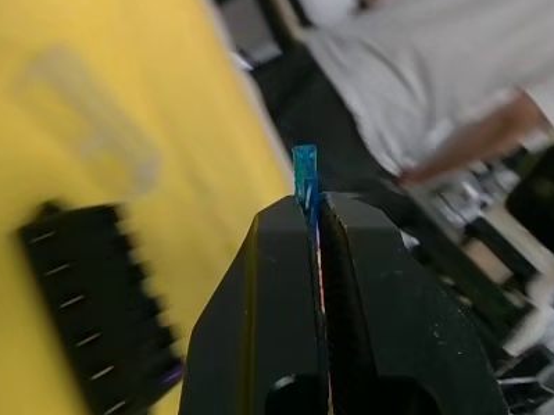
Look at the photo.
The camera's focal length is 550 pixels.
Question: Which is more close to camera, the spot at pixel (x=9, y=275) or the spot at pixel (x=418, y=106)?
Answer: The spot at pixel (x=9, y=275).

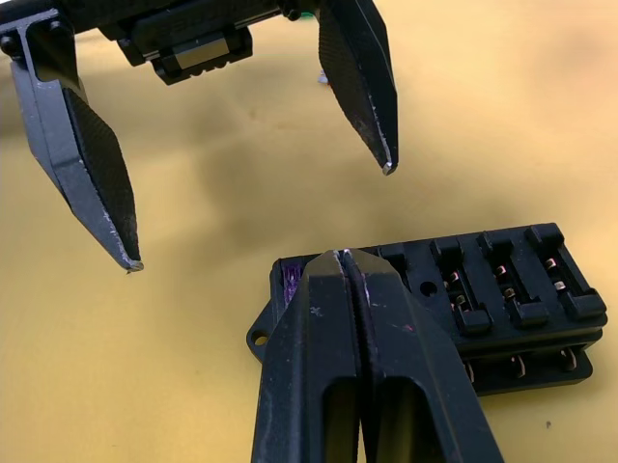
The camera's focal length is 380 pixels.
Question: Which is more close to camera, the spot at pixel (x=80, y=159) or the spot at pixel (x=230, y=60)?
Answer: The spot at pixel (x=80, y=159).

